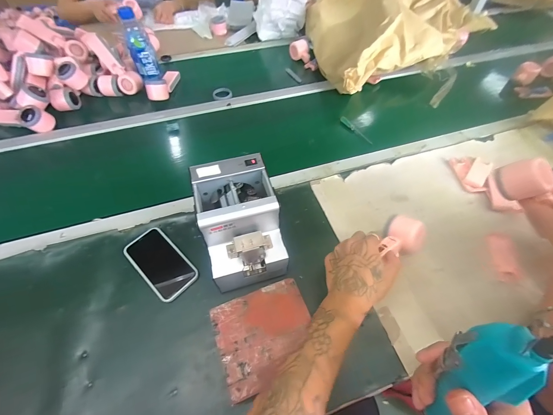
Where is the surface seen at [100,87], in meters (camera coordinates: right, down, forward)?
(-0.527, -0.360, 0.779)

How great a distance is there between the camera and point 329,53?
864mm

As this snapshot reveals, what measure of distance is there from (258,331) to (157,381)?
0.562ft

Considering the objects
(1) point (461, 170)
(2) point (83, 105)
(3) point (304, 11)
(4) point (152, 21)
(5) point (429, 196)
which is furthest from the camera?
(4) point (152, 21)

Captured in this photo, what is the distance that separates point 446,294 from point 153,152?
4.256 feet

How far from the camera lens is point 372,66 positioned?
0.776 m

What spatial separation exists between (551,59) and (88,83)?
4.889ft

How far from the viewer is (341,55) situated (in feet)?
2.846

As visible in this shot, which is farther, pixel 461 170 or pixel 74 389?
pixel 461 170

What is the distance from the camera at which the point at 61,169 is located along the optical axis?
1096 mm

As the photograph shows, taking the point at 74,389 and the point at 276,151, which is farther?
the point at 276,151

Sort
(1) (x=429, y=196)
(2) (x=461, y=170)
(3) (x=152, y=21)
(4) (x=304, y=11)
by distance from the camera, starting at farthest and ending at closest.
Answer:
(3) (x=152, y=21)
(4) (x=304, y=11)
(2) (x=461, y=170)
(1) (x=429, y=196)

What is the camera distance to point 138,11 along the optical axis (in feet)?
3.240

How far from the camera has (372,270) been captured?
361 millimetres

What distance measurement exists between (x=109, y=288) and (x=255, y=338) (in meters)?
0.281

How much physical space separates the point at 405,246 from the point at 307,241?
0.591 feet

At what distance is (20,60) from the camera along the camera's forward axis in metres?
0.722

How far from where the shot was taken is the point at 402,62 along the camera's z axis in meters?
0.796

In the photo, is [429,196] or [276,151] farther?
[276,151]

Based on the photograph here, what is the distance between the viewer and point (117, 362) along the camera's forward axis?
40.3 centimetres

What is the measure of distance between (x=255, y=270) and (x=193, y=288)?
0.427 feet

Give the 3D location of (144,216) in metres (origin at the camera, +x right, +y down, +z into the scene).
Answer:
(-0.280, 0.019, 0.549)

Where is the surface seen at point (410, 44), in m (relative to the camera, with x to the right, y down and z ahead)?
(0.409, -0.495, 0.784)
